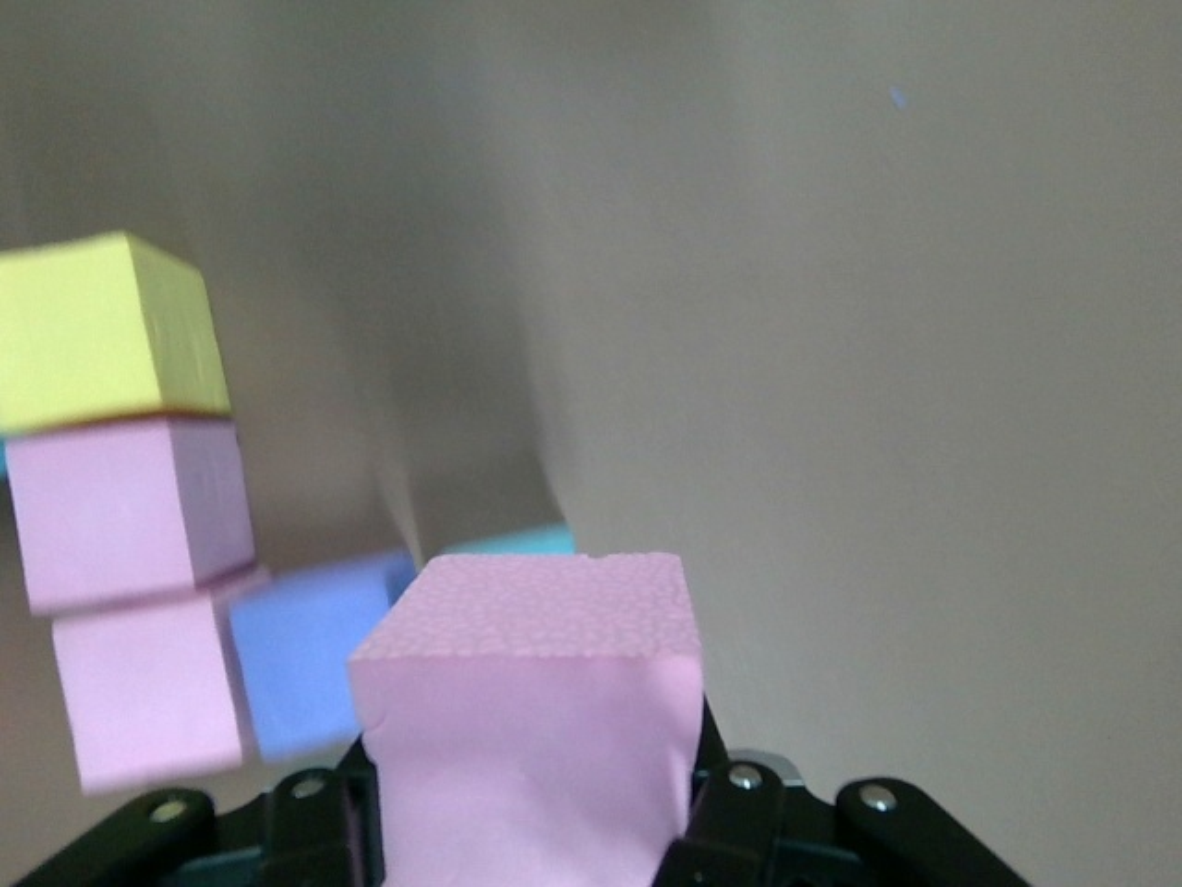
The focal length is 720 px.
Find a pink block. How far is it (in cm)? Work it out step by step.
Location: (130, 507)
Opposite edges: (118, 423), (145, 598)
Apparent span = √((145 - 118)² + (598 - 423)²) = 177 px
Real span ≈ 6.5 cm
Distance = focal length · real span / apparent span = 720 · 6.5 / 177 = 26.4 cm
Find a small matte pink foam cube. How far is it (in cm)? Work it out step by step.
Location: (527, 684)
Opposite edges: (361, 720), (700, 720)
Apparent span = 700 - 361 = 339 px
Real span ≈ 5.6 cm
Distance = focal length · real span / apparent span = 720 · 5.6 / 339 = 11.9 cm
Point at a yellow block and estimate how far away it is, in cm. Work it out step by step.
Location: (104, 315)
Opposite edges: (97, 237), (114, 417)
Apparent span = √((114 - 97)² + (417 - 237)²) = 181 px
Real span ≈ 6.7 cm
Distance = focal length · real span / apparent span = 720 · 6.7 / 181 = 26.7 cm
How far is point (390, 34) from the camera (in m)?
0.325
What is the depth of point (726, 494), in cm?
33.4
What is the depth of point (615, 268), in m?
0.331
